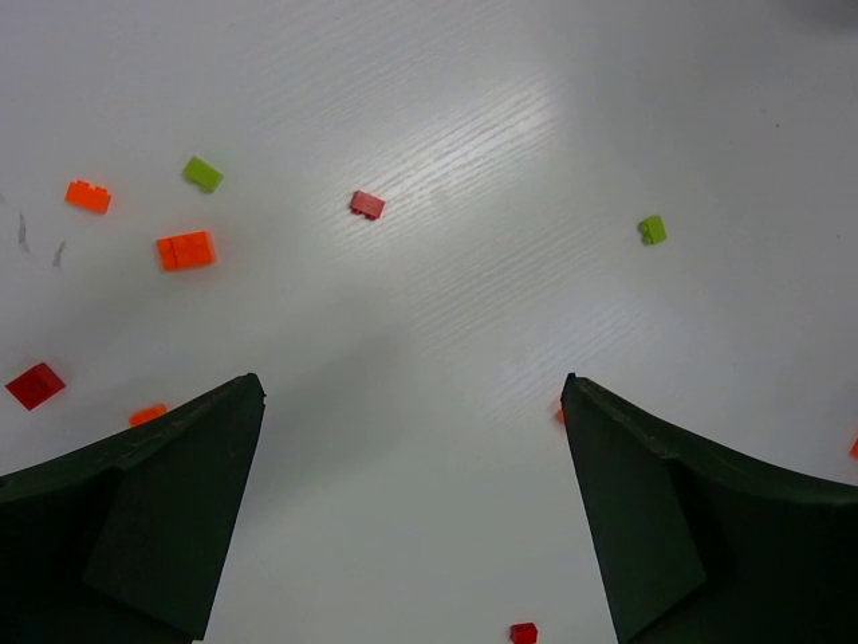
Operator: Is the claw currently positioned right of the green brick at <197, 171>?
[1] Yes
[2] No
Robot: [1]
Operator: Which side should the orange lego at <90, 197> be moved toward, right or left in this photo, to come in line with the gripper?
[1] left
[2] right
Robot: [2]
